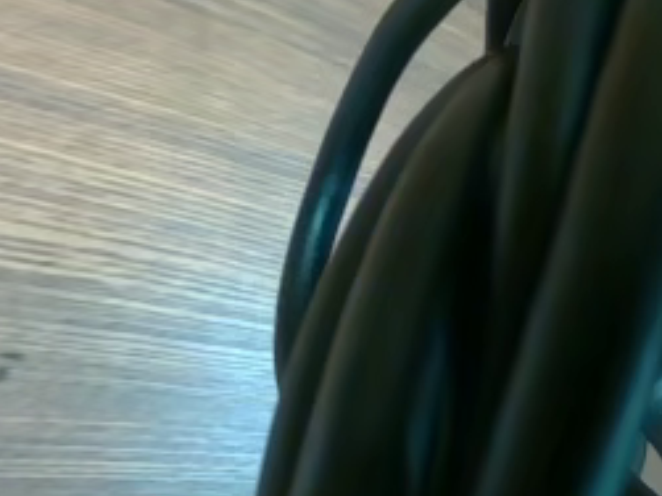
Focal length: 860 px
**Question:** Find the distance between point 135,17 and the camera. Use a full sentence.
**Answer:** The estimated depth of point 135,17 from the camera is 29.1 cm.

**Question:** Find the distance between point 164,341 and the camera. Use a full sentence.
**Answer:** The estimated depth of point 164,341 from the camera is 30.0 cm.

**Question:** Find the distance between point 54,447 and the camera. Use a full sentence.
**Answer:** The estimated depth of point 54,447 from the camera is 27.5 cm.

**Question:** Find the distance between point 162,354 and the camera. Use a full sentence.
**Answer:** The estimated depth of point 162,354 from the camera is 30.0 cm.

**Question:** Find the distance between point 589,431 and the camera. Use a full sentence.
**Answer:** The estimated depth of point 589,431 from the camera is 5.1 cm.

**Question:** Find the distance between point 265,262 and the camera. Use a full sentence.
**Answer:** The estimated depth of point 265,262 from the camera is 32.7 cm.

